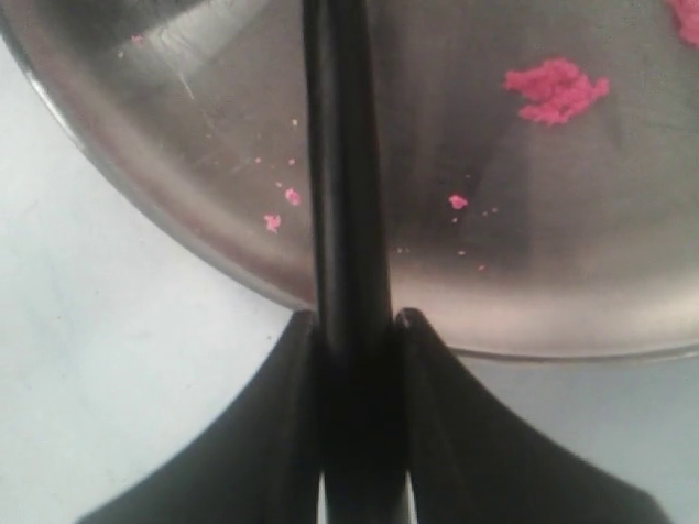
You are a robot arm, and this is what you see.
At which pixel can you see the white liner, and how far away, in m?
not in view

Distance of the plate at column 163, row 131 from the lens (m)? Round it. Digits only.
0.13

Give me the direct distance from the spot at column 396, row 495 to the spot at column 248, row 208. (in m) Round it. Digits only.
0.09

